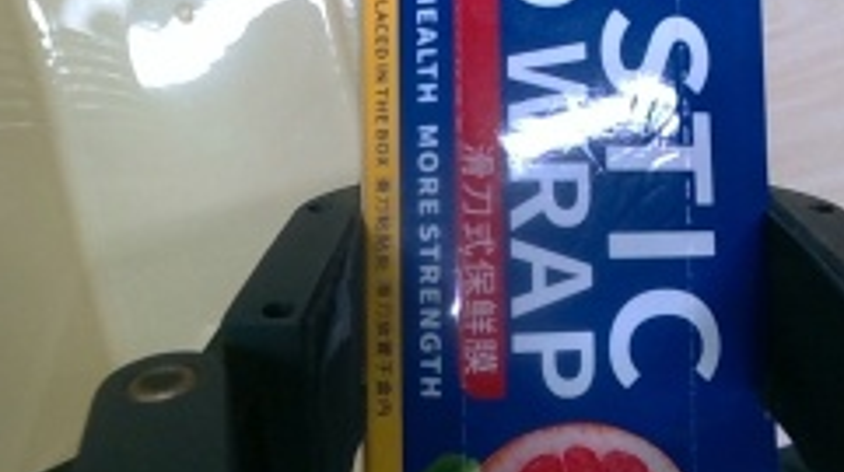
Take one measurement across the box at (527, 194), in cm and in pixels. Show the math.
Real span ≈ 5.1 cm
Opposite edges: (364, 197), (763, 192)
Span in pixels = √((763 − 364)² + (197 − 192)²) = 399 px
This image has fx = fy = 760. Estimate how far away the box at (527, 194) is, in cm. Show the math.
Depth = focal length × real span / span in pixels = 760 × 5.1 / 399 = 9.7 cm
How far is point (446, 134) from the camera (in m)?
0.09
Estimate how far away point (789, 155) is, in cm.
40.7
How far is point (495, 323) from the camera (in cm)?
9.0
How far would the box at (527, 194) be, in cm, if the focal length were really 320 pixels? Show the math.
Depth = focal length × real span / span in pixels = 320 × 5.1 / 399 = 4.1 cm
